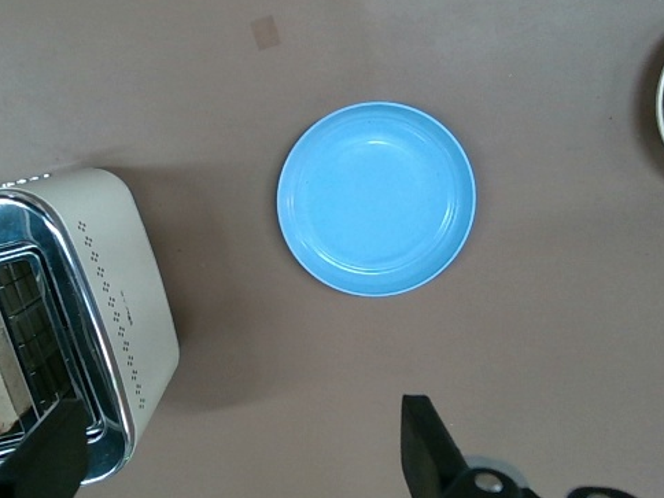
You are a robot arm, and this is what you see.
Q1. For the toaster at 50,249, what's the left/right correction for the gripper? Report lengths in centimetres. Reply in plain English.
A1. Laterally, the toaster at 50,249 lies away from the gripper tips by 16.1 cm to the left.

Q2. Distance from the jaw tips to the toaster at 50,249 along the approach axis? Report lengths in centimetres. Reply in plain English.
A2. The remaining forward travel before the fingers are even with the toaster at 50,249 is 22.9 cm.

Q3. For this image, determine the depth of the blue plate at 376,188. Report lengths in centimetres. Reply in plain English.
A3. The depth of the blue plate at 376,188 is 55.0 cm.

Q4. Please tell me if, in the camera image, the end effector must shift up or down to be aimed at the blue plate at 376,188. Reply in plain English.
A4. In the camera picture, the jaws need to travel toward the blue plate at 376,188 by going up.

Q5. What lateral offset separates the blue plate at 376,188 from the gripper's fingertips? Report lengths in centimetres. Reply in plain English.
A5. Measured left/right from the fingertips, the blue plate at 376,188 sits 10.8 cm to the right.

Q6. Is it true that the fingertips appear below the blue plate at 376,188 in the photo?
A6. Yes.

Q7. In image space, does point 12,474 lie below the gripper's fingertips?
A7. Yes.

